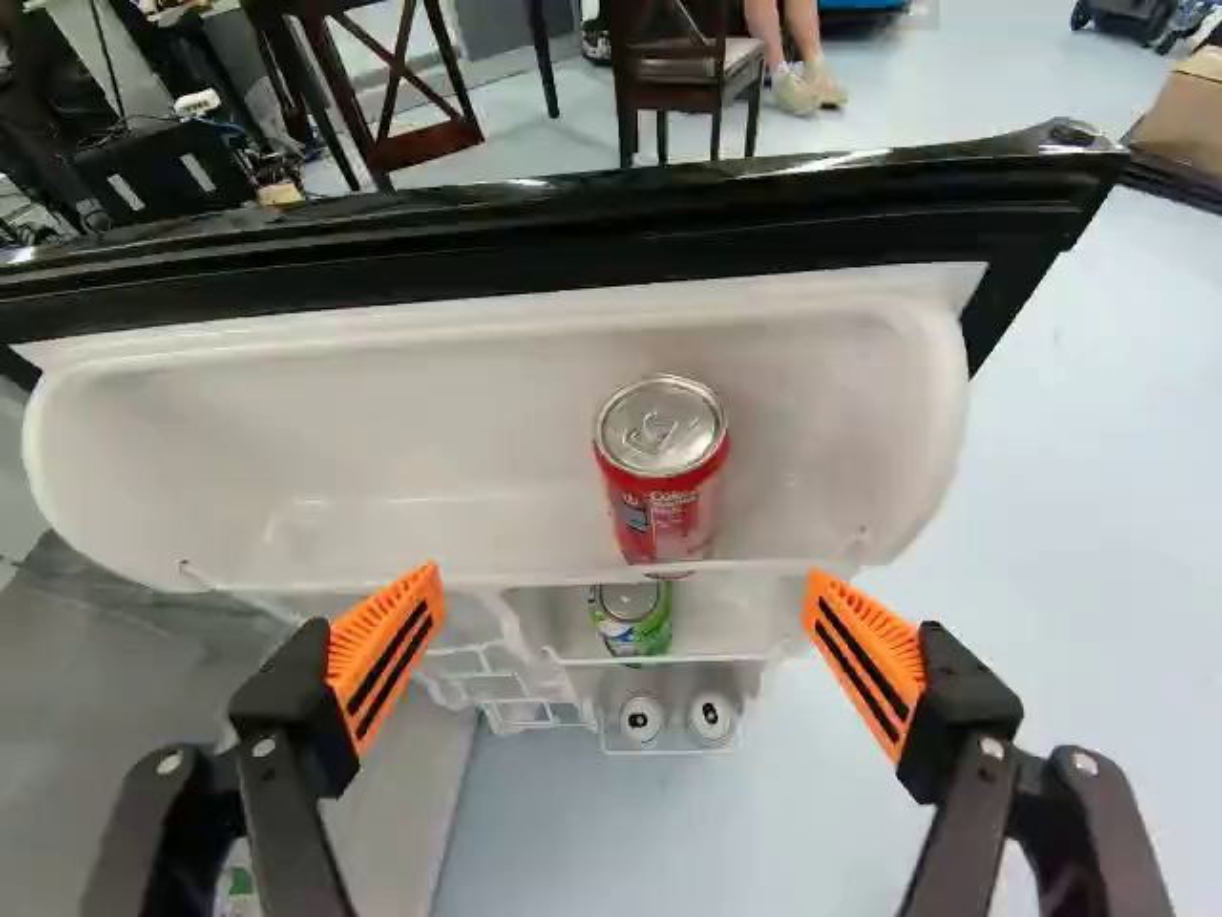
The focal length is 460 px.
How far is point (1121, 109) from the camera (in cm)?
203.9
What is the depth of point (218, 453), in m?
0.24
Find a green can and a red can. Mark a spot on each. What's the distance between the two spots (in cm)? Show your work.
Green can: at (631, 612), depth ≈ 32.8 cm
Red can: at (659, 430), depth ≈ 18.1 cm
Gap in the image plane ≈ 11.6 cm
Depth gap = 32.8 − 18.1 = 14.7 cm
Total distance = √(gap in the image plane² + depth gap²) = √(11.6² + 14.7²) = 18.7 cm
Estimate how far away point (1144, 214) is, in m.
1.52
